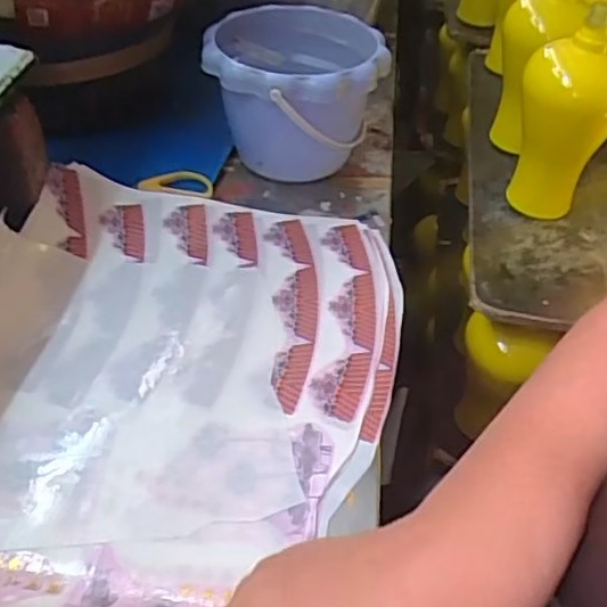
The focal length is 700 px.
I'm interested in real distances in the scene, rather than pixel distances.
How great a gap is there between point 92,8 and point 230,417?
1.096ft

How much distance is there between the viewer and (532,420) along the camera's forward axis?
0.29m

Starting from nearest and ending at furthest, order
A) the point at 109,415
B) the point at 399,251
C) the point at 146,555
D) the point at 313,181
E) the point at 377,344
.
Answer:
the point at 146,555, the point at 109,415, the point at 377,344, the point at 313,181, the point at 399,251

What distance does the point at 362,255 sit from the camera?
22.50 inches

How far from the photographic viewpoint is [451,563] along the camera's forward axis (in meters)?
0.24

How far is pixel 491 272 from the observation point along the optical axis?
0.68m

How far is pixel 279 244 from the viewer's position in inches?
22.79

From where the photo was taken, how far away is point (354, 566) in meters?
0.24

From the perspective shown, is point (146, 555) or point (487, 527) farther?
point (146, 555)

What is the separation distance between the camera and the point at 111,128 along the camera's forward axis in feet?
2.27

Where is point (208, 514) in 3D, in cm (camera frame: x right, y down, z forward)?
(-5.3, 11.8, 38.9)

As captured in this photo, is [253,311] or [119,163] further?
[119,163]

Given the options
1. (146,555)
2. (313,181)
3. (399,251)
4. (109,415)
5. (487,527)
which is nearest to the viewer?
(487,527)

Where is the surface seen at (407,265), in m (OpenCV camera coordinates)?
(0.180, -0.065, 1.206)

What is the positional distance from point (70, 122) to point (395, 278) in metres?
0.34

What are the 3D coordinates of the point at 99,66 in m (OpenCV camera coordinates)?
(-0.181, -0.211, 0.629)

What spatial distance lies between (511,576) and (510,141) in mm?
742

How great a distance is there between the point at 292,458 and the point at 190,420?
6.9 centimetres

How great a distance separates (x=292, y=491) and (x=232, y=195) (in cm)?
30.7

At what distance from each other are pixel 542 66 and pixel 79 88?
17.67 inches

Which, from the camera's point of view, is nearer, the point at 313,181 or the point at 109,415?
the point at 109,415

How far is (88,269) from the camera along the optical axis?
0.53m

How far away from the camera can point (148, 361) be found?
1.535 ft
